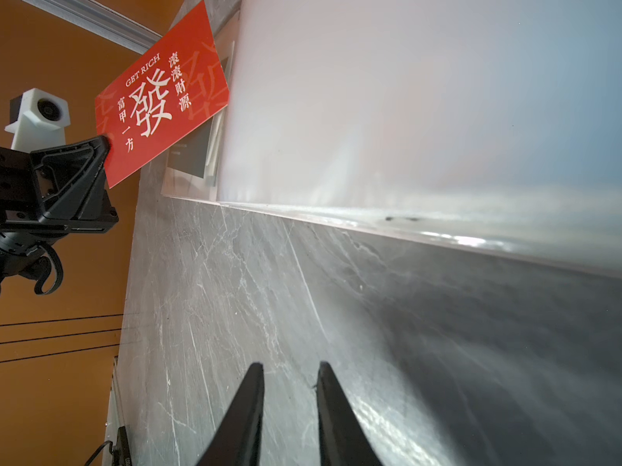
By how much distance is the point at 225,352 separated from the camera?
0.663 feet

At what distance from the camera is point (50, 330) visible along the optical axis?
0.532 meters

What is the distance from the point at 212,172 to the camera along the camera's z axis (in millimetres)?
205

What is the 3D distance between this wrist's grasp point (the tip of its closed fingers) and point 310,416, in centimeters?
5.2

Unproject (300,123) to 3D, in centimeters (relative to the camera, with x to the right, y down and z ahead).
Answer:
(-0.6, -5.0, 12.7)

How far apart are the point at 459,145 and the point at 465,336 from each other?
0.183 feet

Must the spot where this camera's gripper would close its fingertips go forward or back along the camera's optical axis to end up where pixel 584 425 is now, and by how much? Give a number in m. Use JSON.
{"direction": "back", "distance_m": 0.026}

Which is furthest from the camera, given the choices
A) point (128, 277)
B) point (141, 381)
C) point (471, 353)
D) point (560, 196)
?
point (128, 277)

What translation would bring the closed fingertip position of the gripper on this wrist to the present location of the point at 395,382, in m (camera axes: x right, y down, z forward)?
(0.040, 0.004, 0.007)

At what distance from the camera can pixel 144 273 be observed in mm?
447

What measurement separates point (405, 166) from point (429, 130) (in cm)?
1.2

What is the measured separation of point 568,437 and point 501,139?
7.1 centimetres

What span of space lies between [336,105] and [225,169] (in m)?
0.094

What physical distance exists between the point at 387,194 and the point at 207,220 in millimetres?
206

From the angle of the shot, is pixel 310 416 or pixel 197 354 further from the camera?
pixel 197 354

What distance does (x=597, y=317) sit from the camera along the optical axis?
0.069m

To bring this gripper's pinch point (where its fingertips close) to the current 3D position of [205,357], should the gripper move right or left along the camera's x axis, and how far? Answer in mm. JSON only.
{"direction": "left", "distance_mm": 87}

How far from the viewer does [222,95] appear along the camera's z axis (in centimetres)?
19.1

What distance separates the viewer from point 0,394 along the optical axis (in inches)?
19.40

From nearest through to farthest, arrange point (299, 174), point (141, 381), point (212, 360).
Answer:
1. point (299, 174)
2. point (212, 360)
3. point (141, 381)

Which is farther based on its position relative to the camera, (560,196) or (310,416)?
(310,416)

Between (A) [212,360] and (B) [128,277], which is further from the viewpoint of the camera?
(B) [128,277]

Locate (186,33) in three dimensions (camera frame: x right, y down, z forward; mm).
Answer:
(-104, -154, 205)

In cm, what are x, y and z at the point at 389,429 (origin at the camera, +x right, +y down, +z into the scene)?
(2.9, 6.9, 10.3)

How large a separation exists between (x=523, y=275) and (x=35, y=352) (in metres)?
0.827

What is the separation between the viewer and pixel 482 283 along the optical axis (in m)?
0.086

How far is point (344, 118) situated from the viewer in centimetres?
10.9
